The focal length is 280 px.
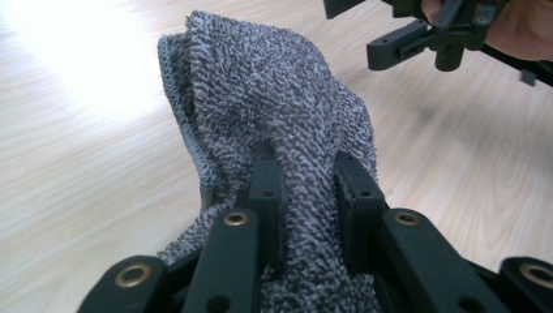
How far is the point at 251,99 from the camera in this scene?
8.6cm

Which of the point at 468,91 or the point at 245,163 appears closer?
the point at 245,163

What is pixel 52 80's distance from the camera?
231 mm

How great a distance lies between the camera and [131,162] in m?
0.20

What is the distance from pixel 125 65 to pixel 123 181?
13.0 cm

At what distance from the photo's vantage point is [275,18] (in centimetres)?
38.7

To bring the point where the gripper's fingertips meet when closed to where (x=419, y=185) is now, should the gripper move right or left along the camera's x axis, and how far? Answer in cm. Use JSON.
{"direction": "right", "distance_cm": 11.3}

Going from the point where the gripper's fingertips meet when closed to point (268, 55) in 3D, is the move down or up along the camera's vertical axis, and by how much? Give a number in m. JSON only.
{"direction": "up", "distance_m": 0.040}

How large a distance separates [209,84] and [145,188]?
0.13 m

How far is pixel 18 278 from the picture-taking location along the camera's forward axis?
143 millimetres

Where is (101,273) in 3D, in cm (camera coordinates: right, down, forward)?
(-9.5, 6.3, 15.2)

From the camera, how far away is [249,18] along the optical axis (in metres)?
0.37

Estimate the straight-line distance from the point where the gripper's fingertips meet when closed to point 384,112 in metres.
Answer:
0.22

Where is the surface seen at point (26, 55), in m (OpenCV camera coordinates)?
(-0.216, -0.088, 0.243)

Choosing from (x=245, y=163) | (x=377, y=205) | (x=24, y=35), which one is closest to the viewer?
(x=377, y=205)

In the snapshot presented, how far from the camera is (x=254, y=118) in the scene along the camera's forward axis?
0.284 ft

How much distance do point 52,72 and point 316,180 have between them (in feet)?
0.88

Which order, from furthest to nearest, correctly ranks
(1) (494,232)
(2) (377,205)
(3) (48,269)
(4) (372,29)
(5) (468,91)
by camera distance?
(4) (372,29) > (5) (468,91) > (1) (494,232) > (3) (48,269) > (2) (377,205)

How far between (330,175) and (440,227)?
0.610ft

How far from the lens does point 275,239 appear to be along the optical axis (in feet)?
0.22

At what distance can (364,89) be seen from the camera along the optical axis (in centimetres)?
32.2

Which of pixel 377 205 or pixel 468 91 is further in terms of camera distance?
pixel 468 91

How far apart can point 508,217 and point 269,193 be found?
0.27 m

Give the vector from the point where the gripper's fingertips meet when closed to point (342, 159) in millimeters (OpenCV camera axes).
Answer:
(10, -7, -29)

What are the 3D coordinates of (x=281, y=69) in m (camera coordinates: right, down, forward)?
(0.001, -0.027, 0.089)

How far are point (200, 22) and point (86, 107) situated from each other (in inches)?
7.32
